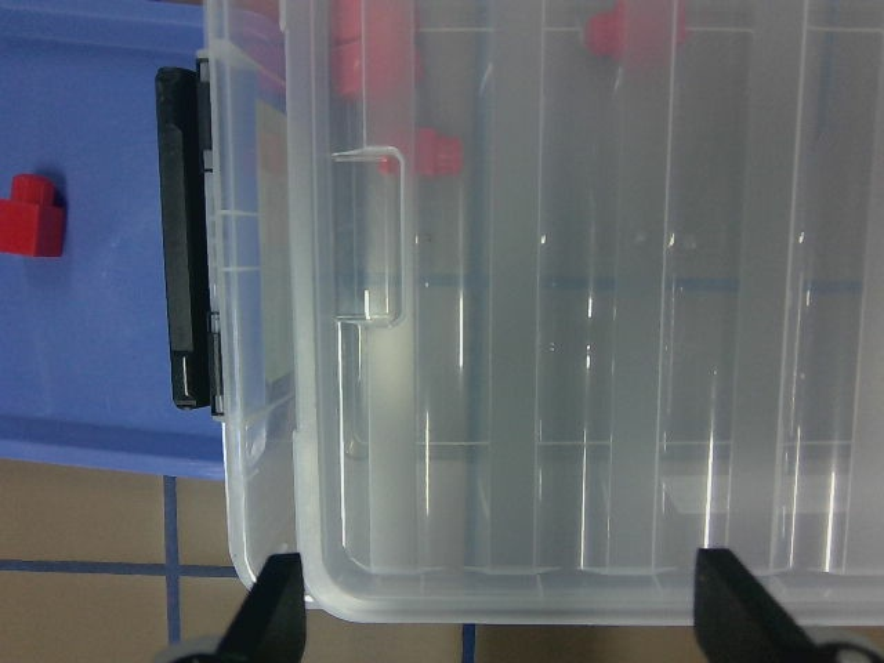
If the camera had to dodge the red block seen at (32, 221), which way should it dodge, left or right?
right
If the gripper visits the red block seen at (32, 221) and then comes home, is the homeward part of the trip rightward as seen from the wrist camera?
yes
